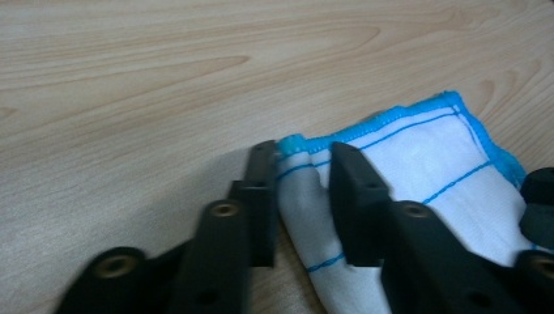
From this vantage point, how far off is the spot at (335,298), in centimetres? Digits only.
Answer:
8.3
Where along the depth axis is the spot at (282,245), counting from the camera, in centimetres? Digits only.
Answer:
9.1
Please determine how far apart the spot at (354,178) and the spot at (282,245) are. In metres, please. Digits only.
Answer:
0.032
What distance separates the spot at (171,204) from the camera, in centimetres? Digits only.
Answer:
9.8
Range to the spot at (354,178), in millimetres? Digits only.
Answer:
78
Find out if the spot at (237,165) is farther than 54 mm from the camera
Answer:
Yes
